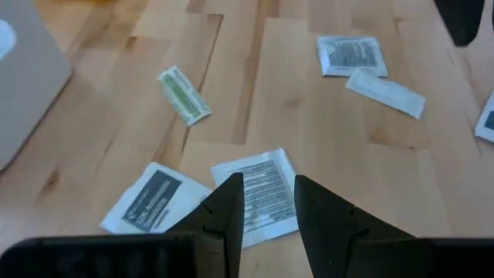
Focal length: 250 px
What's the sideways correction so the jaws line up with the green strip in cm?
Answer:
6.5 cm to the left, roughly.
What's the sideways correction so the jaws line up with the small white packet at (349,53) in cm?
Answer:
8.1 cm to the right, roughly.
